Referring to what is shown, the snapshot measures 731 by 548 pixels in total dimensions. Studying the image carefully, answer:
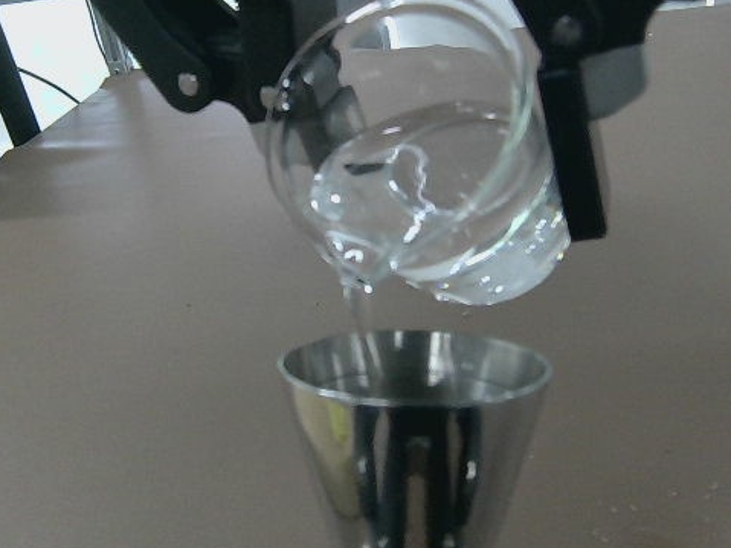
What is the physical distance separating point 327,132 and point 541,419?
276mm

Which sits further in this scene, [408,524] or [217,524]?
[217,524]

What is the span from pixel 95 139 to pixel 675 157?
0.679m

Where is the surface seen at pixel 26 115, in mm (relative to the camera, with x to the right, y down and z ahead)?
(-454, -213, 934)

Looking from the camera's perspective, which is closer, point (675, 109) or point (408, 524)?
point (408, 524)

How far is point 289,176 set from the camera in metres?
0.135

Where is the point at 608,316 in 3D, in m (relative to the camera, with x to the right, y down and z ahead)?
(0.148, 0.026, 0.438)

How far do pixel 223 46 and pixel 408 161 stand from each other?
0.046 m

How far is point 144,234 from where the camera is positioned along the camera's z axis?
62.7cm

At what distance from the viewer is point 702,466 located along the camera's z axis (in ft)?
1.085

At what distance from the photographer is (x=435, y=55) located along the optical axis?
123 millimetres

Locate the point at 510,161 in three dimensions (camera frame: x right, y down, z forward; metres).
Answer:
(0.025, -0.020, 0.124)

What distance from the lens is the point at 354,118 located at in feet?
0.422

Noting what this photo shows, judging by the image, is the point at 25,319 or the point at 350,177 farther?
the point at 25,319

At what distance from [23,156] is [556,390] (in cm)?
74.5

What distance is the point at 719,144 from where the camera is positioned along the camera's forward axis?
25.11 inches

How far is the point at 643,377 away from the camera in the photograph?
0.387 metres

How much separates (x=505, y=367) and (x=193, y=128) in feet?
2.546

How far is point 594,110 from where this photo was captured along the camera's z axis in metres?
0.125

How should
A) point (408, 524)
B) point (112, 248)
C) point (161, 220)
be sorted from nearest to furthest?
point (408, 524) < point (112, 248) < point (161, 220)

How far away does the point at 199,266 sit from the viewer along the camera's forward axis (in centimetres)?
56.2

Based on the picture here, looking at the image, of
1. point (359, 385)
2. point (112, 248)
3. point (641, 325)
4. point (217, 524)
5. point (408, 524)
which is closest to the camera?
point (408, 524)

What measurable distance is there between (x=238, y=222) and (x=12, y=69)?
49.8 cm
